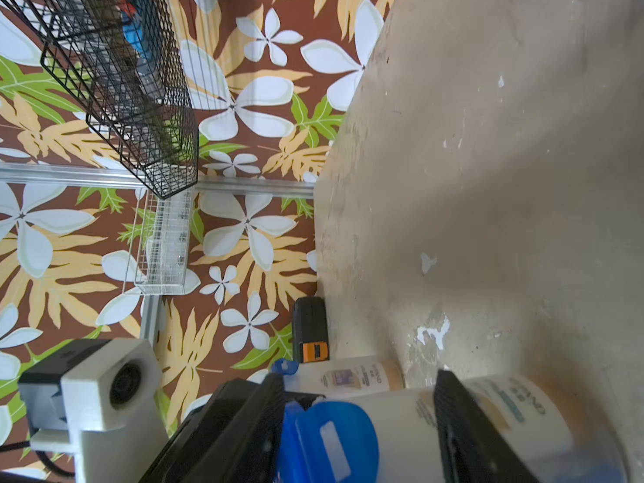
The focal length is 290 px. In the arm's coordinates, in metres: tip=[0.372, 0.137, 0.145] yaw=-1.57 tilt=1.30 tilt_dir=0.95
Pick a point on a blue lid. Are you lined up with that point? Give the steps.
Blue lid: at (356, 453)
Going straight down, the gripper lands at: (635, 351)
Gap right in the picture ≈ -0.026 m
Gap up in the picture ≈ -0.034 m
Picture right, in the arm's axes = (cos(yaw), sin(yaw)) = (cos(-1.57), sin(-1.57)) = (0.001, -1.000)
Picture up, in the arm's axes = (-sin(yaw), cos(yaw)) = (1.000, 0.001)
Move = gap right · picture right + gap up · picture up = -0.026 · (0.001, -1.000) + (-0.034) · (1.000, 0.001) = (-0.034, 0.026) m
New position = tip + move = (0.372, 0.137) + (-0.034, 0.026) = (0.338, 0.163) m
Distance to move = √((-0.034)² + 0.026²) = 0.043 m
Lined up (within 0.02 m)? 0.043 ≥ 0.02, so no
